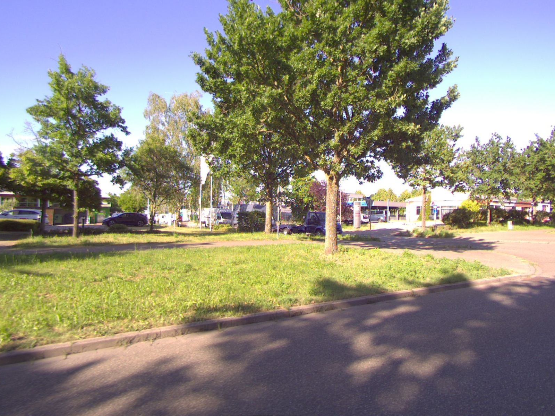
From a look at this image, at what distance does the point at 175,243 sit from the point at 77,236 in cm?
466

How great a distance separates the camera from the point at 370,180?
15.3 meters

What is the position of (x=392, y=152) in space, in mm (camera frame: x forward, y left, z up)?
(12131, -4025, 1865)

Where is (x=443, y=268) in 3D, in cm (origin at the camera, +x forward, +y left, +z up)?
(913, -435, -153)

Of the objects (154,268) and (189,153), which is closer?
(154,268)

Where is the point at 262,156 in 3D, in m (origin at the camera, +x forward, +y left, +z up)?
(22.64, 1.05, 3.29)

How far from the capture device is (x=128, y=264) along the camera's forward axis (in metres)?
9.07

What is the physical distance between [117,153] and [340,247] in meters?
11.9

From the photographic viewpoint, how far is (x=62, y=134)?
47.4 feet

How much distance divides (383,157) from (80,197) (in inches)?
614

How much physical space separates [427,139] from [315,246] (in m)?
19.6

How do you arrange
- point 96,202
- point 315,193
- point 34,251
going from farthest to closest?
point 315,193
point 96,202
point 34,251

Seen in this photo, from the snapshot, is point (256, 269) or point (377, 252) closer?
point (256, 269)

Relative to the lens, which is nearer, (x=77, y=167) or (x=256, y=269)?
(x=256, y=269)

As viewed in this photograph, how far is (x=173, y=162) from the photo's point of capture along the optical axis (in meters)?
21.1

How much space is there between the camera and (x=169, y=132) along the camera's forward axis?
34543mm

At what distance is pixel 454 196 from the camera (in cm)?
6437

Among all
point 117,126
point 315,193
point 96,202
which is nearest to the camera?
point 117,126

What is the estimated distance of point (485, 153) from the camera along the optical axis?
35909 millimetres

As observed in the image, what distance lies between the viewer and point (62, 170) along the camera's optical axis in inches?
590

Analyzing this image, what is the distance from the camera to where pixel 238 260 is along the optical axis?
10336mm

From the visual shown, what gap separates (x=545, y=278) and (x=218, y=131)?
1064 cm

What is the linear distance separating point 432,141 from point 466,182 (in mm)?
11066
